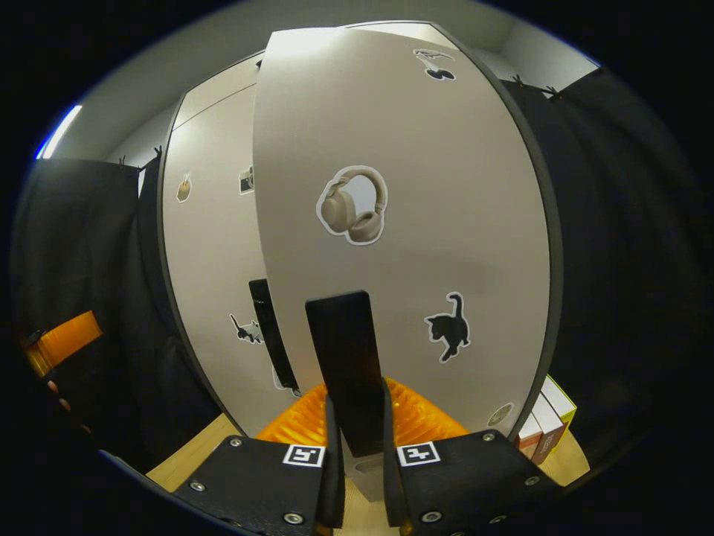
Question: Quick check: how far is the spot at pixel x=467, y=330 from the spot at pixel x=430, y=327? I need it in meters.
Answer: It comes to 0.035m.

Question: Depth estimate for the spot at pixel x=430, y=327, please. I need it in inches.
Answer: 6.4in from the camera.

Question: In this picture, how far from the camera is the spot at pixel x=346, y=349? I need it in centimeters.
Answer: It's roughly 11.6cm from the lens.

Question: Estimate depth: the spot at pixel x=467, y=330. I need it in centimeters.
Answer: 16.8cm.

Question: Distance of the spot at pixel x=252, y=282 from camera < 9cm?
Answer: No

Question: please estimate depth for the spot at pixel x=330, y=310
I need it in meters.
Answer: The depth is 0.118m.

